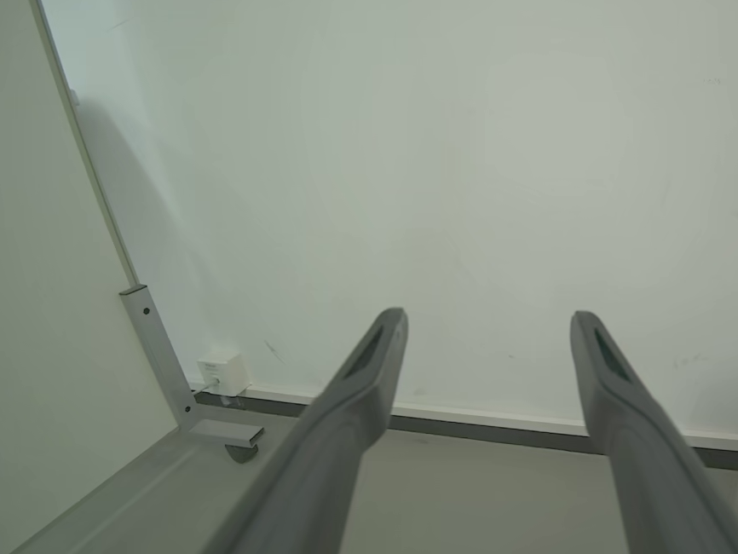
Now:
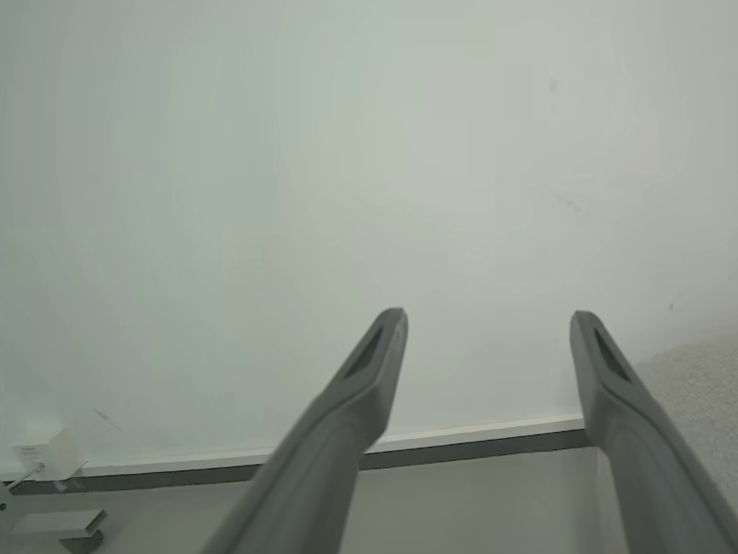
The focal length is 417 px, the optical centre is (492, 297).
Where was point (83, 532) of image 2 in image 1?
[246, 442]
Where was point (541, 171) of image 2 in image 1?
[715, 179]
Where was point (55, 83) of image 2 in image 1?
[287, 62]
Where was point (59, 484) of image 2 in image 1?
[224, 399]
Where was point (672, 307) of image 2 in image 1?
out of view
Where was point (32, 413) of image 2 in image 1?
[217, 337]
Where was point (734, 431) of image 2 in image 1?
out of view
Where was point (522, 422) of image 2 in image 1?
hidden
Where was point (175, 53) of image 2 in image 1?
[390, 43]
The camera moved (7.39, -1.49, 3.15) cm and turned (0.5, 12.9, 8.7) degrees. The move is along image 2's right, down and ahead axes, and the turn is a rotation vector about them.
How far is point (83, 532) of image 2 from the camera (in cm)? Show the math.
Same point in image 1: (246, 442)
Lens distortion: too large to triangulate
Depth by eye: about 64.0 cm
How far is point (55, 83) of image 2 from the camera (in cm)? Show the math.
Same point in image 1: (287, 62)
Lens distortion: too large to triangulate
Depth by eye: about 52.4 cm
